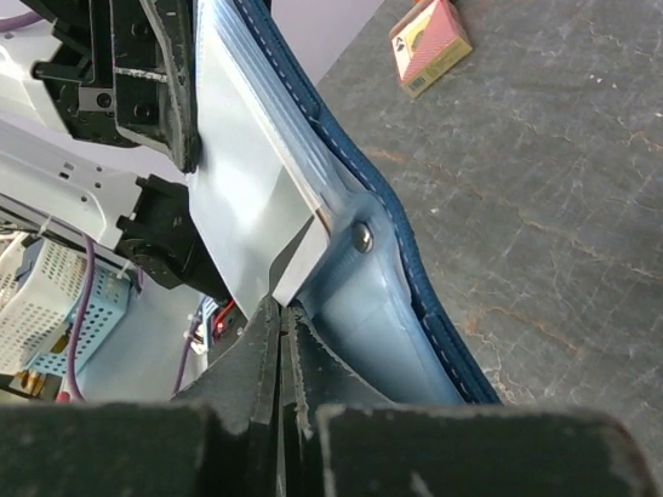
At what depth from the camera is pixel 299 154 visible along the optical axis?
106 mm

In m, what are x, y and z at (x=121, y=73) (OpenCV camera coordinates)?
(-0.081, -0.067, 0.194)

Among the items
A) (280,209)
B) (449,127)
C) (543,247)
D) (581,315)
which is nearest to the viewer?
(280,209)

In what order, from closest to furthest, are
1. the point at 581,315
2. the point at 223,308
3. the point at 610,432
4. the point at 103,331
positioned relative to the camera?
the point at 610,432 → the point at 581,315 → the point at 223,308 → the point at 103,331

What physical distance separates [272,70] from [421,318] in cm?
5.7

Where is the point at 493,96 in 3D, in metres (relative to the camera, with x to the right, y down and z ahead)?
(0.123, -0.116, 0.411)

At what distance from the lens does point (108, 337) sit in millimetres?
855

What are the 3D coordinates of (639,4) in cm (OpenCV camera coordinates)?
(19.3, -15.4, 34.6)

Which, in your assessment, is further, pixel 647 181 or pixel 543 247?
pixel 543 247

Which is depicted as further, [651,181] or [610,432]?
[651,181]

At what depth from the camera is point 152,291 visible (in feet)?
2.638

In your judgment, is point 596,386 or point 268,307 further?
point 596,386

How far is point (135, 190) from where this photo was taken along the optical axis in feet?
1.566

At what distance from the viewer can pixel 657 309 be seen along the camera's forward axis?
0.249 m

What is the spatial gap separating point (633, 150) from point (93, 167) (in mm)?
418

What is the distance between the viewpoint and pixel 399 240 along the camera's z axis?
0.328 feet

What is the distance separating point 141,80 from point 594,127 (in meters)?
0.264

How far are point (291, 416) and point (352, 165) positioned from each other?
0.164 ft

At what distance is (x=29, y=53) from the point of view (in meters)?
0.309

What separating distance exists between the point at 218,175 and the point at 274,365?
67mm

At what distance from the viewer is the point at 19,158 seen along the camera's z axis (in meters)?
0.425

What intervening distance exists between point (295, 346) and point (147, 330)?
2.247 ft

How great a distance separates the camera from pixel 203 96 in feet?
0.438
